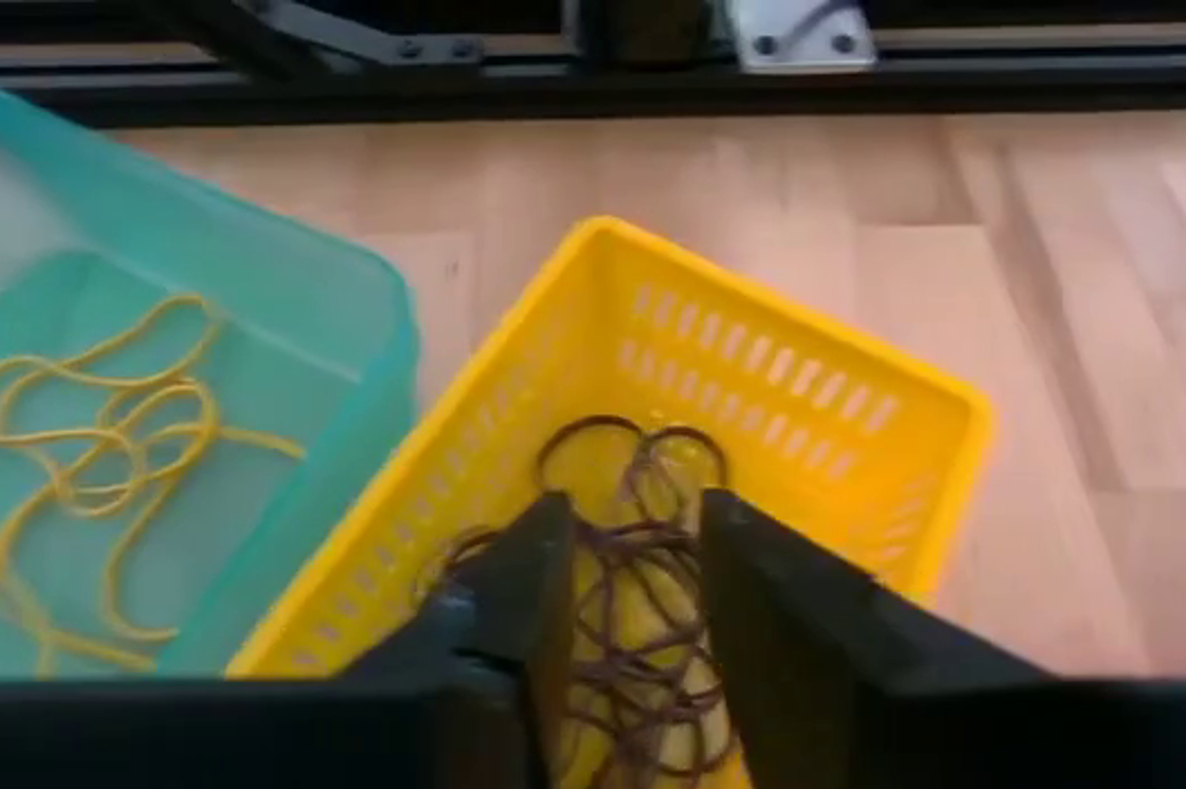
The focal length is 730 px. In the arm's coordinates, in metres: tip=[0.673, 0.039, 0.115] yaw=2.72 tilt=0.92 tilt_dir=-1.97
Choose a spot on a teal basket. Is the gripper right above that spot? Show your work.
Teal basket: pixel (25, 234)
Going straight down, the gripper lands at: (609, 673)
Offset right in the picture: about -0.212 m
Offset up in the picture: about 0.153 m
Picture right, in the arm's axes = (cos(yaw), sin(yaw)) = (cos(2.72), sin(2.72)) = (-0.912, 0.409)
Picture up, in the arm's axes = (-sin(yaw), cos(yaw)) = (-0.409, -0.912)
Move = offset right * picture right + offset up * picture up = -0.212 * (-0.912, 0.409) + 0.153 * (-0.409, -0.912) = (0.131, -0.226) m
Target = tip + move = (0.673, 0.039) + (0.131, -0.226) = (0.804, -0.187) m
Length of the move = sqrt(0.131^2 + (-0.226)^2) = 0.261 m
Lined up (within 0.02 m)? 0.261 >= 0.02, so no
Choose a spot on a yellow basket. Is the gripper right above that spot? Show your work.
Yellow basket: pixel (642, 337)
Going straight down, the gripper lands at: (609, 673)
Offset right in the picture: about 0.012 m
Offset up in the picture: about 0.089 m
Picture right, in the arm's axes = (cos(yaw), sin(yaw)) = (cos(2.72), sin(2.72)) = (-0.912, 0.409)
Picture up, in the arm's axes = (-sin(yaw), cos(yaw)) = (-0.409, -0.912)
Move = offset right * picture right + offset up * picture up = 0.012 * (-0.912, 0.409) + 0.089 * (-0.409, -0.912) = (-0.047, -0.076) m
Target = tip + move = (0.673, 0.039) + (-0.047, -0.076) = (0.626, -0.037) m
Length of the move = sqrt((-0.047)^2 + (-0.076)^2) = 0.089 m
Lined up (within 0.02 m)? 0.089 >= 0.02, so no
